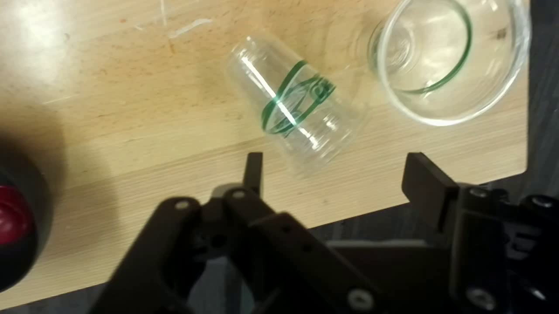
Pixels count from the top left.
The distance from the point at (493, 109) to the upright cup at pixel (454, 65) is 3 inches.
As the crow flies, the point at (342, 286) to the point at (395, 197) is 13 inches.
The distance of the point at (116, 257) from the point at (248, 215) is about 14 inches.
